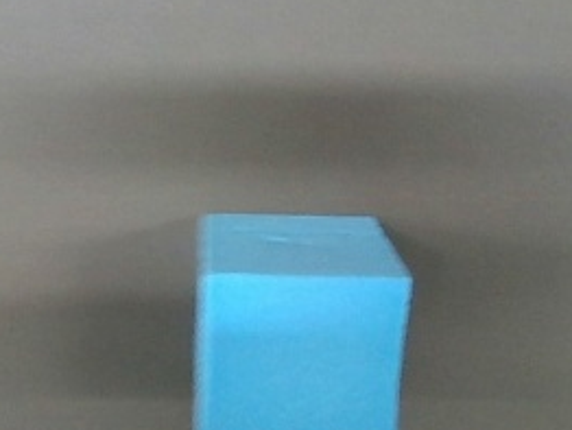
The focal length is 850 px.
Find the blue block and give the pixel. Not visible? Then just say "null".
[300, 335]

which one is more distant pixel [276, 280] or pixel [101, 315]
pixel [101, 315]

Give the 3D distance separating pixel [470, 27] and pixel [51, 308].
roughly 0.185 meters

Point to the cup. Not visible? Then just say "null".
null

